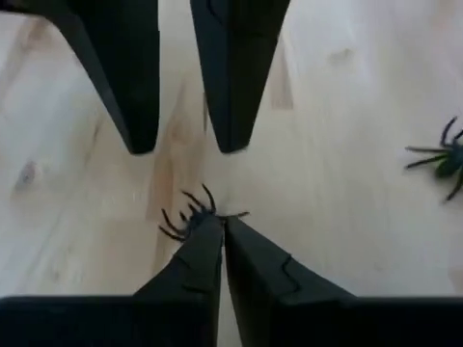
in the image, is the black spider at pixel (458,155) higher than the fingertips yes
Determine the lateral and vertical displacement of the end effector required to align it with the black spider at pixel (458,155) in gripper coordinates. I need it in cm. right: 9.7 cm; up: 2.0 cm
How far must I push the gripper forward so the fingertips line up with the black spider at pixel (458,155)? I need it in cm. roughly 2.5 cm
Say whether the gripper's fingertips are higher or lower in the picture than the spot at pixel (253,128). lower
